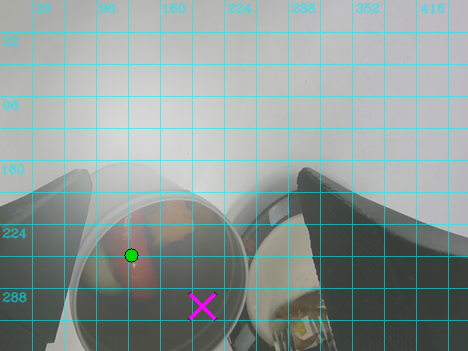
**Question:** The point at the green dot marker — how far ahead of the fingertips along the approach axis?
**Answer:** About 1.3 centimeters

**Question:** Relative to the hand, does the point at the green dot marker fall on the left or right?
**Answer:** Left

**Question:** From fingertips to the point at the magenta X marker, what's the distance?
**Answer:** About 13.9 centimeters

